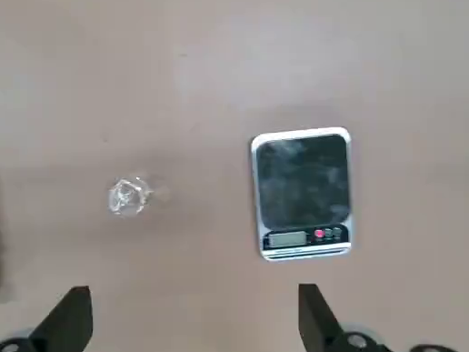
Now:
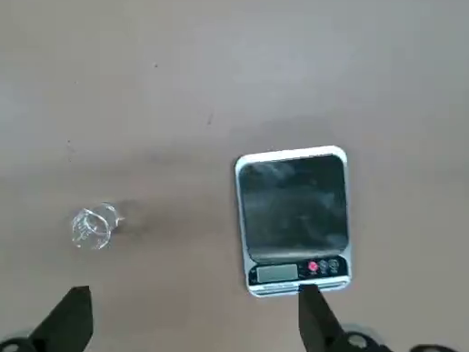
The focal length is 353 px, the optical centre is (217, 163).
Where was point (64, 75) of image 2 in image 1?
[102, 63]
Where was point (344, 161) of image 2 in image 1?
[348, 142]
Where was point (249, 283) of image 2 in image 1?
[262, 248]
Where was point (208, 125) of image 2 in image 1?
[229, 108]
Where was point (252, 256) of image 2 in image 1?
[265, 223]
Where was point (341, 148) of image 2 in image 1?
[346, 130]
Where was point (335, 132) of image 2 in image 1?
[341, 116]
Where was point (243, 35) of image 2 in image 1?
[260, 28]
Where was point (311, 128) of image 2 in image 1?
[318, 112]
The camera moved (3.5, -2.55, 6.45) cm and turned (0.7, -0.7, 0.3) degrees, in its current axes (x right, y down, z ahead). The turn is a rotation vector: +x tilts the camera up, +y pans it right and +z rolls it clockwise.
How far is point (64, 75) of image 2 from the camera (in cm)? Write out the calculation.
In image 1: (102, 63)
Lens distortion: small
Without the rotation = (102, 63) rotated by (-0.7, 0.7, -0.3) degrees = (107, 69)
Shift in x = 107 − 64 = 43 px
Pixels from centre = 107 − 217 = -110 px
Depth = (focal length × move right − pixels from centre × move ahead) / shift = (353 × 3.5 − (-110) × 6.45) / 43 = (1235.5 − (-709.5)) / 43 = 1945 / 43 = 45.2 cm
